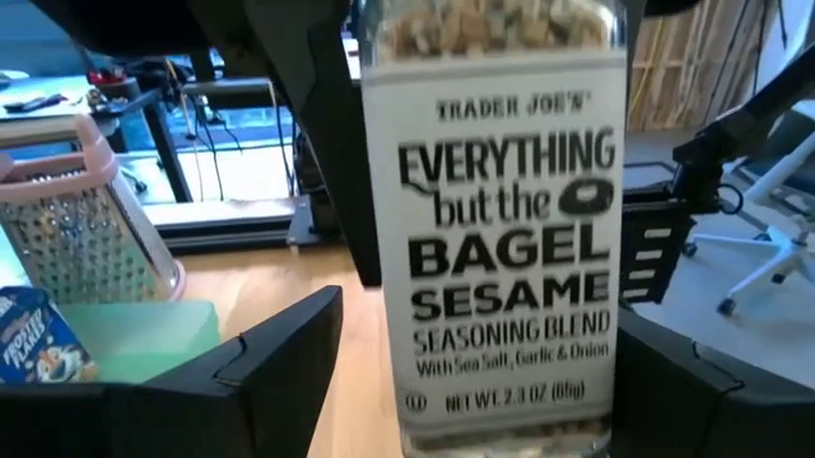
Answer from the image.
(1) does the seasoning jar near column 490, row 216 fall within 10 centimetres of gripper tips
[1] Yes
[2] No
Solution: [1]
